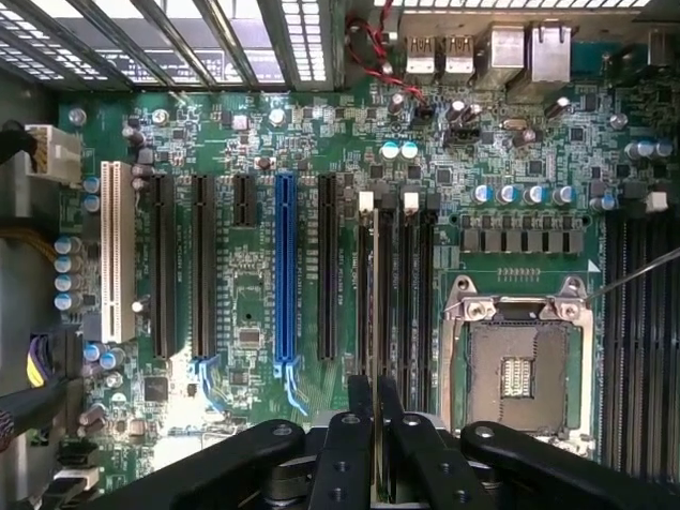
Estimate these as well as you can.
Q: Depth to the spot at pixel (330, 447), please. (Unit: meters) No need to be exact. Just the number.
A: 0.09
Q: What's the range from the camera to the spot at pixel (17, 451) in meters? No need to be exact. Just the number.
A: 0.20
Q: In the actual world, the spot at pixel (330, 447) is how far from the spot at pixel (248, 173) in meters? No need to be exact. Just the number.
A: 0.15
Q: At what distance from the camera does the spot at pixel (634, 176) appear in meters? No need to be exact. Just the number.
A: 0.21
